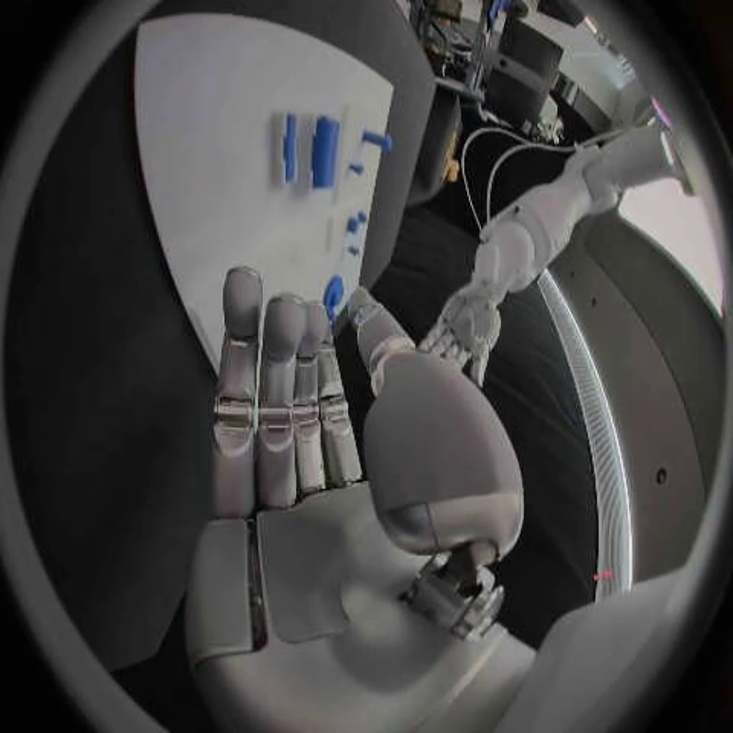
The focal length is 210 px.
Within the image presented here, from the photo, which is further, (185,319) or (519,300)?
(519,300)

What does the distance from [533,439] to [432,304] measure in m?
0.940

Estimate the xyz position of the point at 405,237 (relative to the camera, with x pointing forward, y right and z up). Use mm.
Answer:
(1739, 423, 956)

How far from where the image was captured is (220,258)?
0.135 meters

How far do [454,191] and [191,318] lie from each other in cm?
310.6

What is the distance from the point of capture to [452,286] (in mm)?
1477

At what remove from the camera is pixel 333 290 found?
1.160ft

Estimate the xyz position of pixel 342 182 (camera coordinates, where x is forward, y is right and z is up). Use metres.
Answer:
(0.243, -0.024, 0.206)

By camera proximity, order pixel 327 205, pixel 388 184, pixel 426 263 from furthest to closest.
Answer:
pixel 426 263 > pixel 388 184 > pixel 327 205

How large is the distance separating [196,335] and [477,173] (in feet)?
10.286

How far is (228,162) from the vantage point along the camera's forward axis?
10.1cm

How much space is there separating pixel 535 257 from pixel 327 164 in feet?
1.117

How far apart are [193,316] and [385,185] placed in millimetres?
463

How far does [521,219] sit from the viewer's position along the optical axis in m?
0.257

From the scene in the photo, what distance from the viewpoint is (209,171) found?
3.64 inches

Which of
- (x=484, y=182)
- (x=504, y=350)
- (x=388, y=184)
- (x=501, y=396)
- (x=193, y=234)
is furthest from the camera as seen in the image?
(x=484, y=182)

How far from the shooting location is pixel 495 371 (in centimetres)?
111.0

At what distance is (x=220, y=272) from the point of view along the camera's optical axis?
0.141 meters

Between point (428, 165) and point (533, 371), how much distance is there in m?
1.394

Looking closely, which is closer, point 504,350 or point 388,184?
point 388,184

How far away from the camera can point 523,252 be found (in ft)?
0.833

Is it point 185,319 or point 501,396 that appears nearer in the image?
point 185,319

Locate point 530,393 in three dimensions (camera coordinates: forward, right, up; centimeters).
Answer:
(109.7, 115.4, -15.1)
